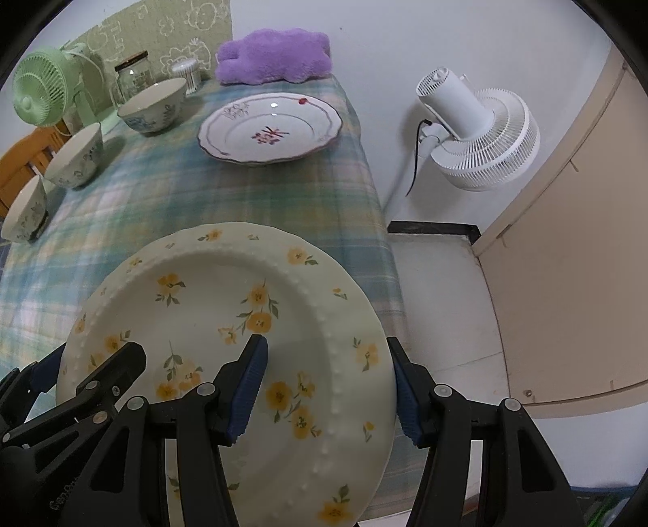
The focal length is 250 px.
Input: Estimate depth: the surface at <227, 368>.
Output: The camera is 3.5 in from the surface at <227, 368>.
Input: What's the distance to the surface at <285, 186> from the camera position?
Output: The surface at <285, 186> sits about 9.8 in away.
Input: From this vantage point, how far off is the surface at <498, 101>?
Output: I'd estimate 13.1 in.
Input: What is the direct line distance between the surface at <188, 197> and the surface at <285, 186>?
Output: That's roughly 4.3 in.
